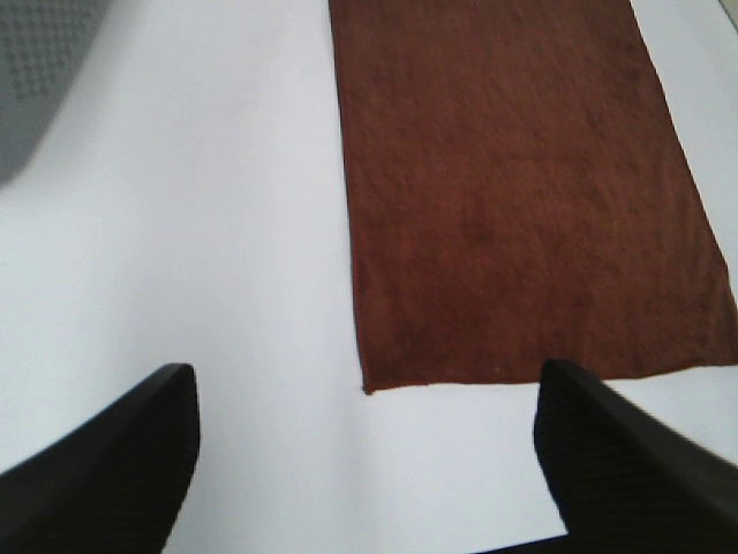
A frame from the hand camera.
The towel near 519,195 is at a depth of 44 centimeters.
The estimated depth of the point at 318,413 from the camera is 33 centimeters.
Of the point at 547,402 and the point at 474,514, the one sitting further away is the point at 474,514.
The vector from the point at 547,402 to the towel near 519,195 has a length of 35 centimeters.
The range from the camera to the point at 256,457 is 31 centimeters.
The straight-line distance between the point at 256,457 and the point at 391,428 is 8 centimeters.
